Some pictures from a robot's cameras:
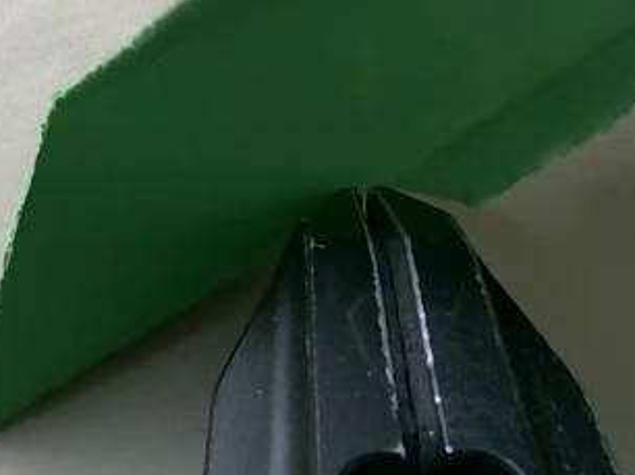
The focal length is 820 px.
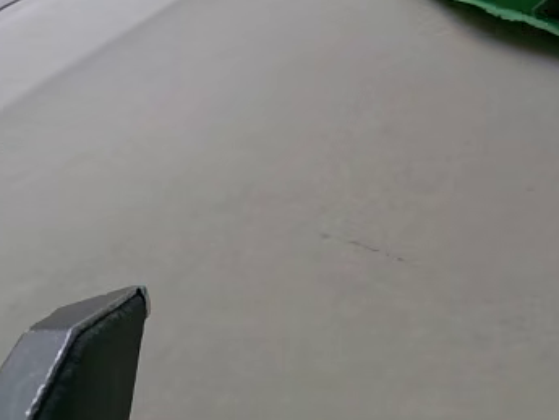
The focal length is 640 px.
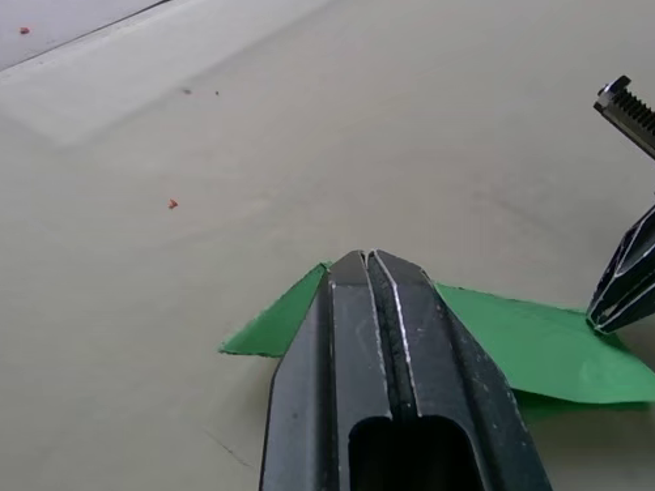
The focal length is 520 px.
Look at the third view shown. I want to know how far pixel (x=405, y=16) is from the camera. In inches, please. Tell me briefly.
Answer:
Roughly 12 inches.
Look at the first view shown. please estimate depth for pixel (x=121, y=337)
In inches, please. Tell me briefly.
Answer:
Close to 4 inches.
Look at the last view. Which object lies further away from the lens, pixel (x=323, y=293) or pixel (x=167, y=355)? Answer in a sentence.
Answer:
That's pixel (x=167, y=355).
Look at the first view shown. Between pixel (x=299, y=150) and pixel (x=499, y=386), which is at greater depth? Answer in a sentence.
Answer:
Pixel (x=299, y=150) is more distant.
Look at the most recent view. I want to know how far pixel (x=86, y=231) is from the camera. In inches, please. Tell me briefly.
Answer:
Estimated at 7 inches.
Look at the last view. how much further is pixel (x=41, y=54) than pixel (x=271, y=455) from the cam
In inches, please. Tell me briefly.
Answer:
6 inches, approximately.
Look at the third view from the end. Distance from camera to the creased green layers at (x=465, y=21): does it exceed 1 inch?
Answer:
yes
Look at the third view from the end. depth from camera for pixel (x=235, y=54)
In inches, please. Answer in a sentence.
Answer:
The depth is 3 inches.
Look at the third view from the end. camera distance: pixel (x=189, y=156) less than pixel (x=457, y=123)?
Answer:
yes
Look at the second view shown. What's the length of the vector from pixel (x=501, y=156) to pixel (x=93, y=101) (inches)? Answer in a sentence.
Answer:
They're about 7 inches apart.
